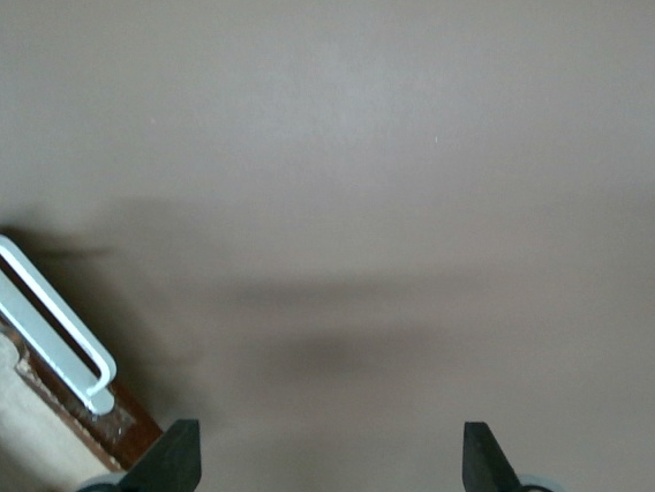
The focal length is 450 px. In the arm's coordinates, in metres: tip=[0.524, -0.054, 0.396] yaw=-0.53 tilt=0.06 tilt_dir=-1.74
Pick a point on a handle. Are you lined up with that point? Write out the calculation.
Handle: at (65, 322)
Spot straight below the gripper: (342, 234)
Error right in the picture ≈ -0.248 m
Error up in the picture ≈ -0.050 m
Picture right, in the arm's axes = (cos(yaw), sin(yaw)) = (cos(-0.53), sin(-0.53)) = (0.863, -0.506)
Picture up, in the arm's axes = (-sin(yaw), cos(yaw)) = (0.506, 0.863)
Move = error right × picture right + error up × picture up = -0.248 × (0.863, -0.506) + (-0.050) × (0.506, 0.863) = (-0.239, 0.082) m
New position = tip + move = (0.524, -0.054) + (-0.239, 0.082) = (0.285, 0.028) m
Length of the move = √((-0.239)² + 0.082²) = 0.253 m
Lined up (within 0.02 m)? 0.253 ≥ 0.02, so no
